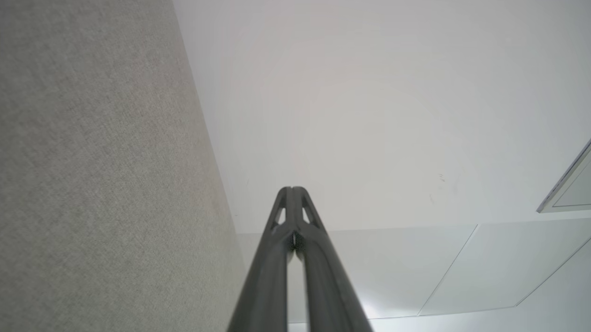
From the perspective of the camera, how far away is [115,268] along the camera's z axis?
17.7cm

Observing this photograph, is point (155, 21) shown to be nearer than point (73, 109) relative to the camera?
No

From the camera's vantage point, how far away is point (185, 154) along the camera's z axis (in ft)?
0.953

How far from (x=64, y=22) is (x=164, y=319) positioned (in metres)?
0.275

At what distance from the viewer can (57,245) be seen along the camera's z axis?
0.439 ft

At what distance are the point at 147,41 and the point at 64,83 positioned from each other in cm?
10.9

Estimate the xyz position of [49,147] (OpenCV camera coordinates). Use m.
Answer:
(-0.147, -0.011, 0.127)

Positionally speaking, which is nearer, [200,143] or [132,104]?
[132,104]

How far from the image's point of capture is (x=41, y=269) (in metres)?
0.125

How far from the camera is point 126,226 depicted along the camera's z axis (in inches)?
7.45

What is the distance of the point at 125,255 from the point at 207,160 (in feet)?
0.661

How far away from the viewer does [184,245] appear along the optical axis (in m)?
0.281

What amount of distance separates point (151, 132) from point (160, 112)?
0.097ft

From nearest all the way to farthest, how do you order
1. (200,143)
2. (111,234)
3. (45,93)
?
(45,93)
(111,234)
(200,143)

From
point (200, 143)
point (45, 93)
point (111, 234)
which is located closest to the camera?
point (45, 93)

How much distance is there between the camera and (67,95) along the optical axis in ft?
0.450

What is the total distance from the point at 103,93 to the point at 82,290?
14.3 cm

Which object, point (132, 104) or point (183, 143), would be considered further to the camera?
point (183, 143)

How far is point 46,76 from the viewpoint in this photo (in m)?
0.124

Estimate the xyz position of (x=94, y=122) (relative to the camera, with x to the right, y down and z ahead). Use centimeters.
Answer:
(-14.6, -3.1, 15.8)

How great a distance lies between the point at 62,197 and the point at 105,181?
3.3 centimetres

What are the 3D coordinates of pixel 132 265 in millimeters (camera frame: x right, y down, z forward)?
(-142, 86, 194)

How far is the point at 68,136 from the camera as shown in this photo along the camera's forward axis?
139 millimetres
